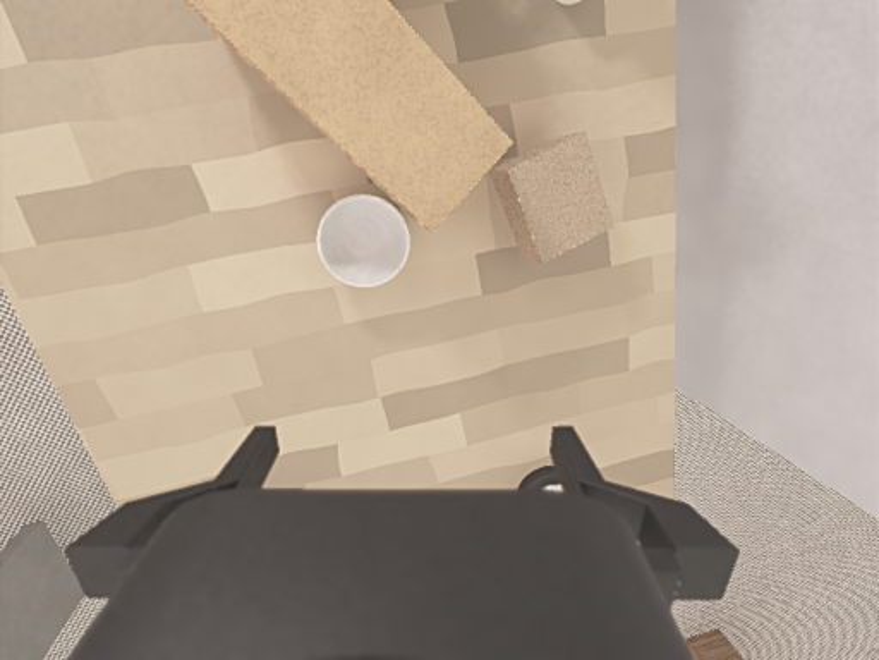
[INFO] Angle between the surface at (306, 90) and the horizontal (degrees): 0 deg
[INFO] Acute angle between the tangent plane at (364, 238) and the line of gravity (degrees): 90 deg
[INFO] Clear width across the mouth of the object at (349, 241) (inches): 3.3 in
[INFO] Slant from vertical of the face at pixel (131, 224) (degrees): 90 deg
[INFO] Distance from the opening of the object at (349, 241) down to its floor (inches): 1.5 in
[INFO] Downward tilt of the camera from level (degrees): 69 deg
